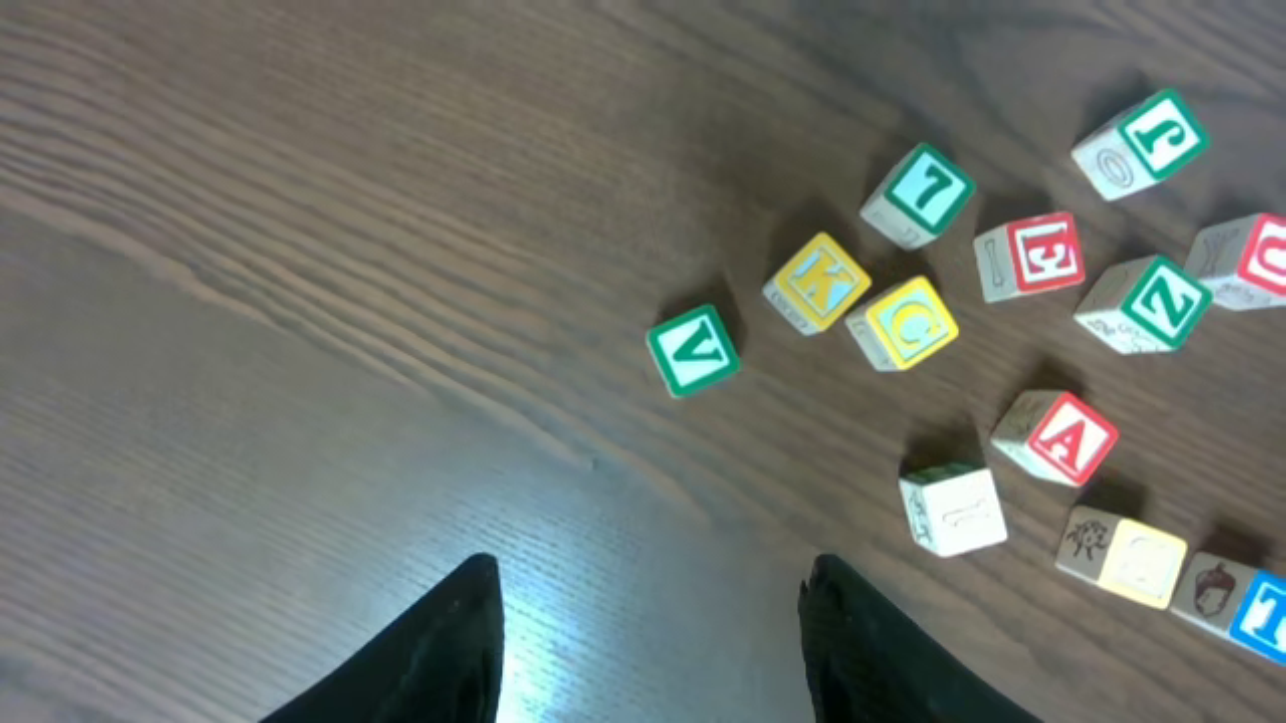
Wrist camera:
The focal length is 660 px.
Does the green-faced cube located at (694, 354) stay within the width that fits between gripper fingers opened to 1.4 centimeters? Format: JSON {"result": false}
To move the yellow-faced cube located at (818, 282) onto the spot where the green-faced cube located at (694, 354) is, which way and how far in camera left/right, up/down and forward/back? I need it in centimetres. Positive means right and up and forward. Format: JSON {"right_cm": -5.1, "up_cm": -3.0, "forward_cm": -0.1}
